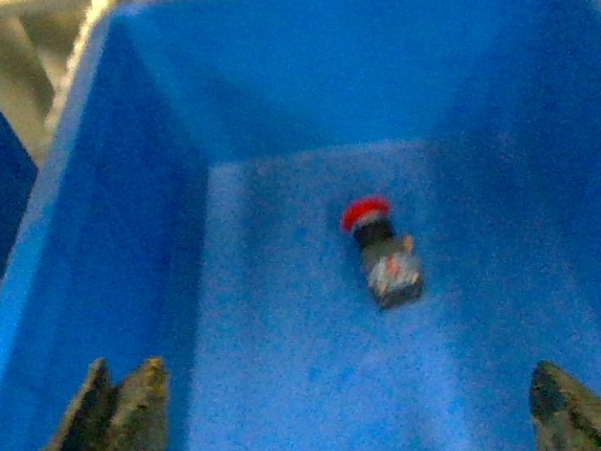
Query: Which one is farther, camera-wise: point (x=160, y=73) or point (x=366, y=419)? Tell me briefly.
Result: Point (x=160, y=73) is the more distant one.
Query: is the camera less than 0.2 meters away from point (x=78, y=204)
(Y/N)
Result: N
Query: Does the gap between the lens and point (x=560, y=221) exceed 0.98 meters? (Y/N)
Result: N
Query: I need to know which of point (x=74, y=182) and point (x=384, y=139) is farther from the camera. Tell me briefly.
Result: Point (x=384, y=139) lies farther out.
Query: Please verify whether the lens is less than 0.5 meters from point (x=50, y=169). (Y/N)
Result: Y
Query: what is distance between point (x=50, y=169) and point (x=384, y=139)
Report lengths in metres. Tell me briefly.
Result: Approximately 0.298 meters.
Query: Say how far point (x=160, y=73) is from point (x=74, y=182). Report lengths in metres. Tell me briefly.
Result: My estimate is 0.176 meters.
